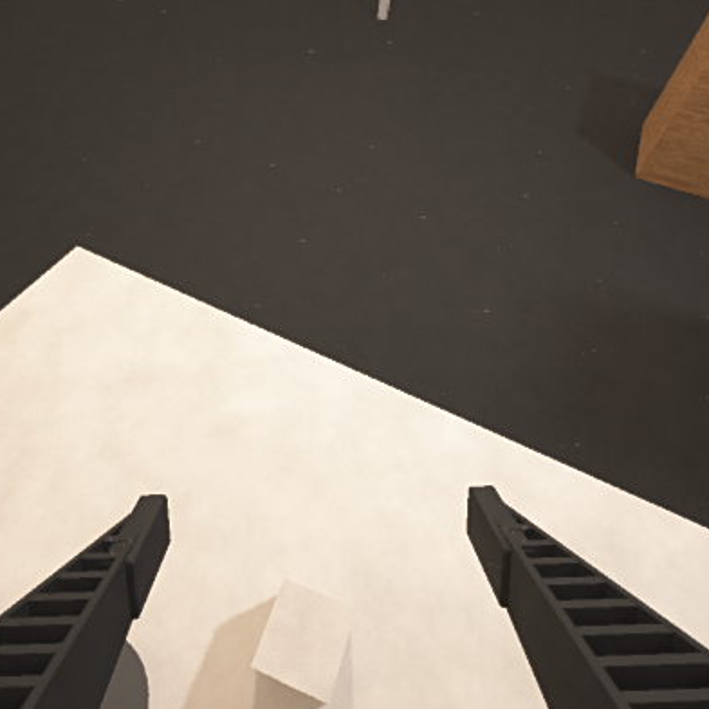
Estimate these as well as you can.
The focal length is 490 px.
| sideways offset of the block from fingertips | 0.8 cm to the left. |
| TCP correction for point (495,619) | 13.2 cm to the right, 20.4 cm down. |
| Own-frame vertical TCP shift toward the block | Down. |
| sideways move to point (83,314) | 24.7 cm to the left. |
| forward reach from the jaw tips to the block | 11.7 cm. |
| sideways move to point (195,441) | 10.8 cm to the left. |
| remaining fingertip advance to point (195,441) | 26.6 cm. |
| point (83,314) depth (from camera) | 52.8 cm. |
